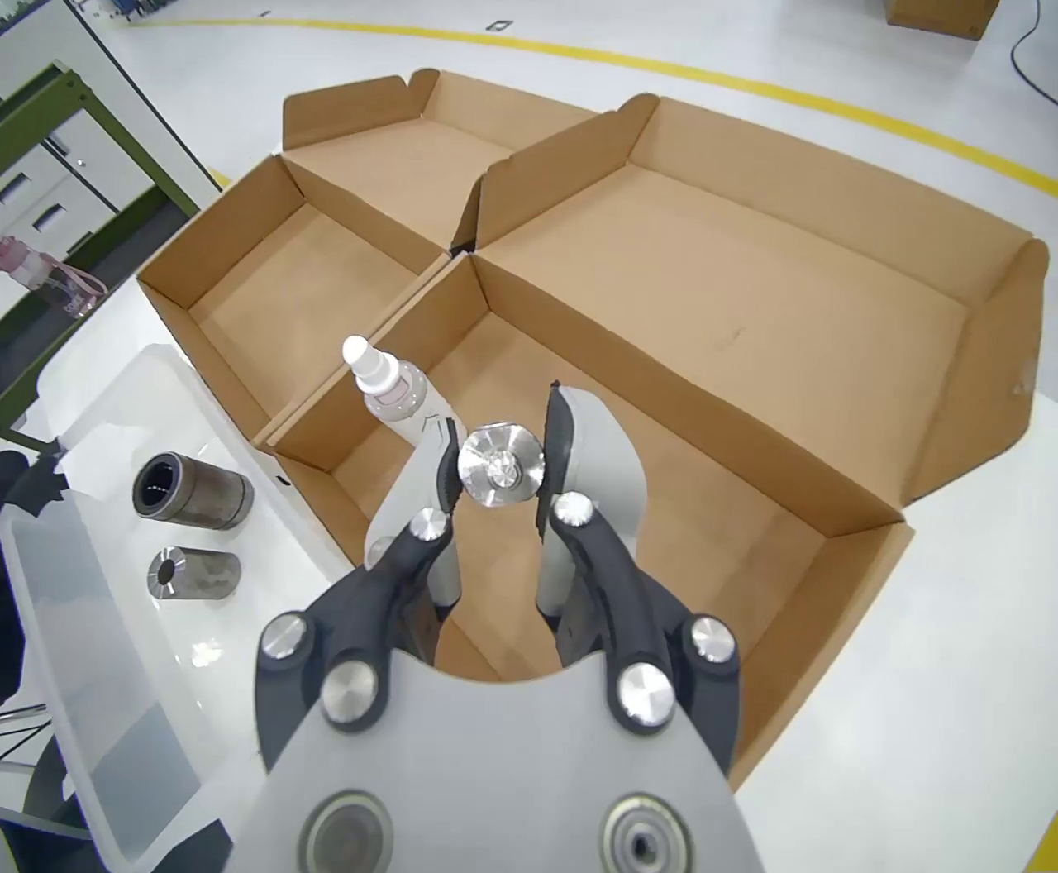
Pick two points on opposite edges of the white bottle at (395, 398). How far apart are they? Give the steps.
Actual size ≈ 3.7 cm
Edges: (377, 417), (422, 372)
Size in pixels = √((422 - 377)² + (417 - 372)²) = 64 px
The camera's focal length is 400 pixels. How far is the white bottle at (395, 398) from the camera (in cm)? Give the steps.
Distance from the camera = focal length · actual size / size in pixels = 400 · 3.7 / 64 = 23.1 cm
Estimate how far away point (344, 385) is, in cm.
29.3
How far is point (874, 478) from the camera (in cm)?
18.9
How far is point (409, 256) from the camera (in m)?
0.376
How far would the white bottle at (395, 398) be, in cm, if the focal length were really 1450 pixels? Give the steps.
Distance from the camera = focal length · actual size / size in pixels = 1450 · 3.7 / 64 = 83.8 cm
